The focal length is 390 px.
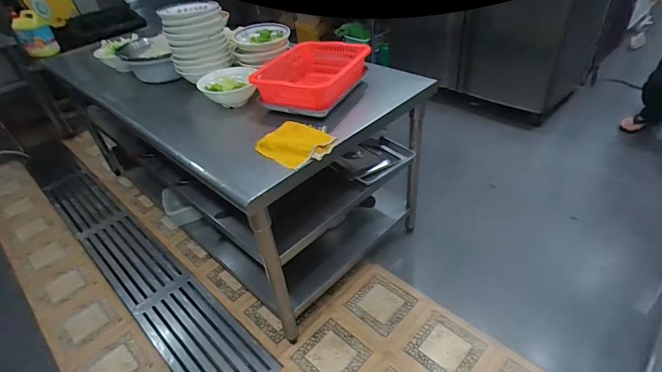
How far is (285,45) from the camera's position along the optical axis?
1563 mm

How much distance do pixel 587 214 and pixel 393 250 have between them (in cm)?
109.0

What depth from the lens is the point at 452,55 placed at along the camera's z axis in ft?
8.820

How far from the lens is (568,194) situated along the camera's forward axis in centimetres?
216.5

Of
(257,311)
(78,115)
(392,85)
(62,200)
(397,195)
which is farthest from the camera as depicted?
(62,200)

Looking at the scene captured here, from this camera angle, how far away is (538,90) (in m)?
2.454

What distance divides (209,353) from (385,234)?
2.847 ft

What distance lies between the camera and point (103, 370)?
141.6 centimetres

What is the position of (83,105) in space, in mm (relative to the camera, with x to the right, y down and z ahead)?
(-1321, -428, 2069)

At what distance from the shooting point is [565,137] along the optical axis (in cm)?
250.4

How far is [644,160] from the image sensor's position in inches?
84.78

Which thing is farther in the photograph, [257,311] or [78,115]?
[78,115]

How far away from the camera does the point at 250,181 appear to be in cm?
104.3

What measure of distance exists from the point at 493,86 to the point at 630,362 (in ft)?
5.788

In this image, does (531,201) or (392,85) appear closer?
(392,85)

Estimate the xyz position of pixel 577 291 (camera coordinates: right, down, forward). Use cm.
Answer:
(122.5, 52.2, 192.5)

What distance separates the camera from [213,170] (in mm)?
1136

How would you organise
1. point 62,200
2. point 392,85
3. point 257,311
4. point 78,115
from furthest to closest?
point 62,200
point 78,115
point 257,311
point 392,85

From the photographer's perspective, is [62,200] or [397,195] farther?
[62,200]

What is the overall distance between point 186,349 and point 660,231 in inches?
84.48

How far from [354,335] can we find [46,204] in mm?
1988

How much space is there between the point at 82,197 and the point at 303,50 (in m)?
1.711

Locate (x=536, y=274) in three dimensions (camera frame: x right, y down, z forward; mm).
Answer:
(1083, 470, 2046)
